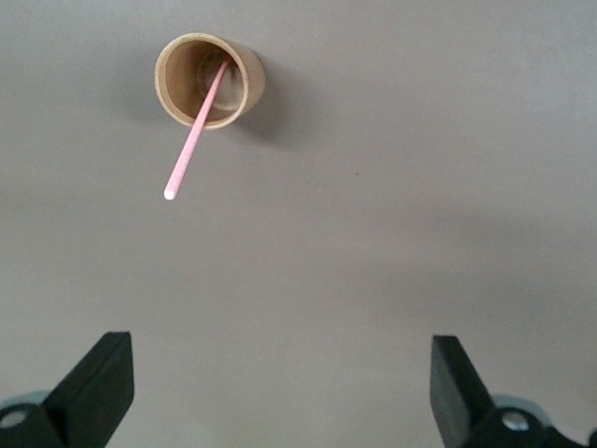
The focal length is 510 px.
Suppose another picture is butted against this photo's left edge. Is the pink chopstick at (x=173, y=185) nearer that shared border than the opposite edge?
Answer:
yes
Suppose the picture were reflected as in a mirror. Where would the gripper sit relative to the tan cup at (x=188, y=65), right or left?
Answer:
left
